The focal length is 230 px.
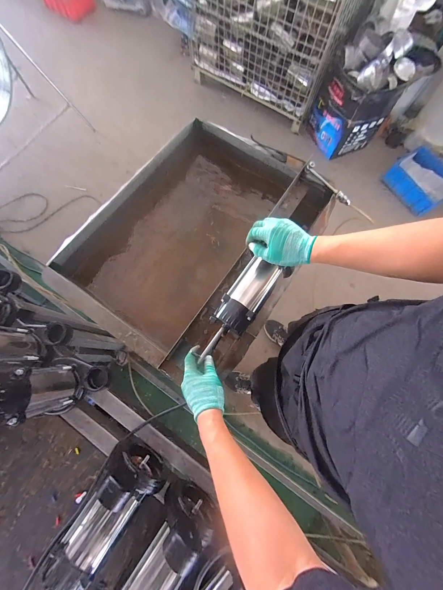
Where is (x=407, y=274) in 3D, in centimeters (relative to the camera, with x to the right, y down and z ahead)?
(30.5, -3.4, 38.3)

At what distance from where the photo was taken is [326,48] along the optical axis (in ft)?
4.090

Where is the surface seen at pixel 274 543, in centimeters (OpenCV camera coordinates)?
(6.7, 31.5, 29.6)

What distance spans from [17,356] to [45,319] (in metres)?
0.225

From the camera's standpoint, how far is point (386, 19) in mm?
1221

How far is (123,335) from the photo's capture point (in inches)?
23.42

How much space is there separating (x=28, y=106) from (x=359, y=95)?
7.138ft

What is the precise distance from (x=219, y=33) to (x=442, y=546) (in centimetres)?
219.5

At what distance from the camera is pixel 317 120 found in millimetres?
1572

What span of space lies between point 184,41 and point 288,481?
285.5 cm

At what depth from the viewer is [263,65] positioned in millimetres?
1449

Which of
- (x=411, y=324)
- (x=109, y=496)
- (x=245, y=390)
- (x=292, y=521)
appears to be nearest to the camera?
(x=411, y=324)

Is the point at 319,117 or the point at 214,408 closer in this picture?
the point at 214,408

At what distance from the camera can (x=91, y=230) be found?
68.0cm

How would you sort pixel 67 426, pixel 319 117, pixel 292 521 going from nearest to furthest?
pixel 292 521 < pixel 67 426 < pixel 319 117

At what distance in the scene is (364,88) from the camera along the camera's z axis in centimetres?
124.0

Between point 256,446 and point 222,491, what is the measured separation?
0.985m

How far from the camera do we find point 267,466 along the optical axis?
3.415 ft

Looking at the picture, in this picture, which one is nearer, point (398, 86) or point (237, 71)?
point (398, 86)

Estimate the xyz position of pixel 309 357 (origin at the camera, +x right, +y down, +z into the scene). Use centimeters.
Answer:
(15.4, 10.8, 40.7)

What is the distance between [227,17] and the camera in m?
1.329

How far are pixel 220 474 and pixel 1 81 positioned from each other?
203.4cm

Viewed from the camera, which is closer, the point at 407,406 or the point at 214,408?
the point at 407,406
